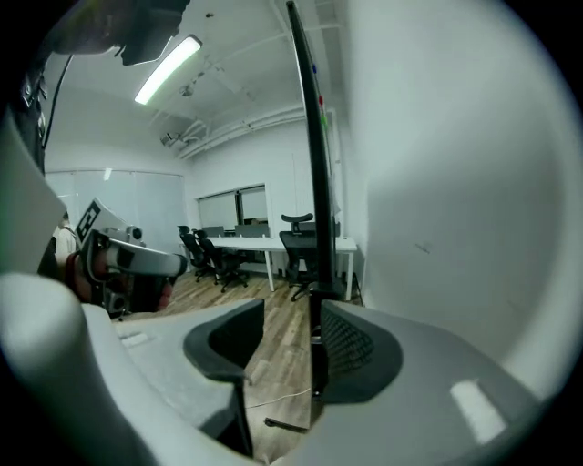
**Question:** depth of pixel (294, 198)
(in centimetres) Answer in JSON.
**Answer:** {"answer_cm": 249.6}

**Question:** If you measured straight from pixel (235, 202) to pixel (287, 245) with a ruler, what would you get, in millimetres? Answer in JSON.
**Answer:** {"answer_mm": 2022}

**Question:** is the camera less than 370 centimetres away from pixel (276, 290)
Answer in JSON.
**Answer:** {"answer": true}

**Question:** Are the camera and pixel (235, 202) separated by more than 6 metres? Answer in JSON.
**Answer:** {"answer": false}

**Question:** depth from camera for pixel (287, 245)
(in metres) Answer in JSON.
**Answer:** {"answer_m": 1.794}

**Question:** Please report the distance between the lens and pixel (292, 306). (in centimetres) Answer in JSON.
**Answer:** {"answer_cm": 184.2}

